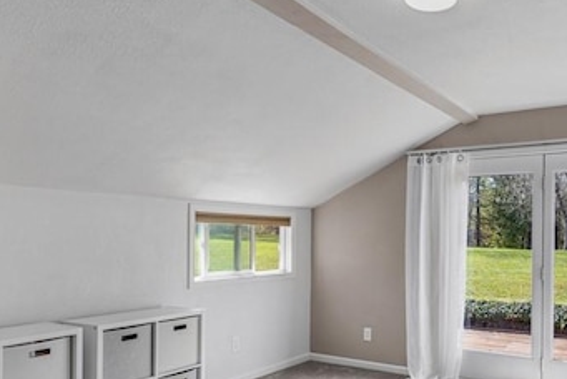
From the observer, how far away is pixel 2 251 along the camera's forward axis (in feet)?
10.8

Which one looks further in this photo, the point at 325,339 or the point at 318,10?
the point at 325,339

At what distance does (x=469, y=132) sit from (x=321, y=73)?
1.93 m

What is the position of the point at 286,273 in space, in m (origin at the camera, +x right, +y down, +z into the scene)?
(0.05, 0.83, 5.17)

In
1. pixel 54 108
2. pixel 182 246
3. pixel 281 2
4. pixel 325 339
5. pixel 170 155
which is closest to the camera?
pixel 281 2

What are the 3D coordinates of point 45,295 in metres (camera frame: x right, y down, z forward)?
(-1.40, 0.65, 3.44)

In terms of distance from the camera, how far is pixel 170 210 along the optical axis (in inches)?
166

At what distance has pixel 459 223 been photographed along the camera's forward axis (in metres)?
4.35

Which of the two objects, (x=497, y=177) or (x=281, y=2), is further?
(x=497, y=177)

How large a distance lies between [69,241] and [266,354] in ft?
6.88

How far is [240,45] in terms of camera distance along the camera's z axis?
2698 mm

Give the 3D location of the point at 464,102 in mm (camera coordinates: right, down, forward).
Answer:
(1407, -678, 3944)

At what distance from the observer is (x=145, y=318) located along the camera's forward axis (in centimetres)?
346

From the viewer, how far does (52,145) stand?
10.1 ft

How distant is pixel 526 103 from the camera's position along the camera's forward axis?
3930 millimetres

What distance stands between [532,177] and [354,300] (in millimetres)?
2069

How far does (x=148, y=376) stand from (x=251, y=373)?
1.48 meters

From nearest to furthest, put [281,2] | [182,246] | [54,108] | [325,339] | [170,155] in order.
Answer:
[281,2], [54,108], [170,155], [182,246], [325,339]

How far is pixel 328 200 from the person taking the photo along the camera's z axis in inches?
210

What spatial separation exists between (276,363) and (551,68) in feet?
11.5

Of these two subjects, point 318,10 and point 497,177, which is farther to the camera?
point 497,177

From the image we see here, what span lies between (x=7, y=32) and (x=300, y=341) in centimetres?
384

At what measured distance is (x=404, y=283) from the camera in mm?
4723
